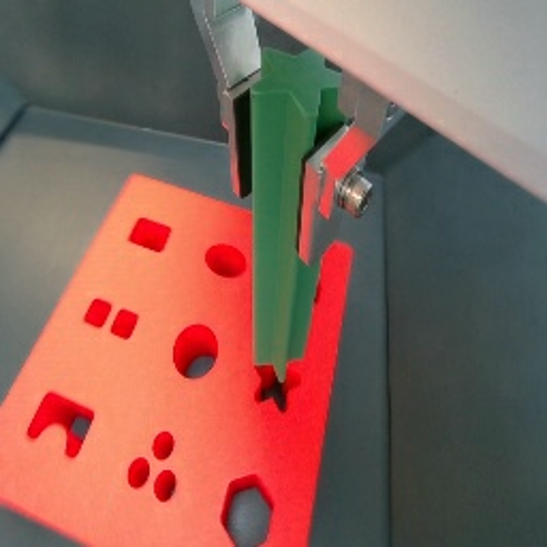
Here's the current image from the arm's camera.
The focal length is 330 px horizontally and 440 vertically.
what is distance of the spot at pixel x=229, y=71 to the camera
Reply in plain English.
In this image, the depth of the spot at pixel x=229, y=71 is roughly 0.127 m.
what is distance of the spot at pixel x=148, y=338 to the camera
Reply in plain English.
In this image, the depth of the spot at pixel x=148, y=338 is roughly 0.268 m.
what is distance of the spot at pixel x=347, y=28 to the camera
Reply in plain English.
In this image, the depth of the spot at pixel x=347, y=28 is roughly 0.076 m.
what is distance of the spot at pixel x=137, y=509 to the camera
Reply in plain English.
In this image, the depth of the spot at pixel x=137, y=509 is roughly 0.217 m.
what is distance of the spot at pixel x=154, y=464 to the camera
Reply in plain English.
In this image, the depth of the spot at pixel x=154, y=464 is roughly 0.229 m.
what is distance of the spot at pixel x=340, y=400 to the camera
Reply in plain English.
In this image, the depth of the spot at pixel x=340, y=400 is roughly 0.303 m.
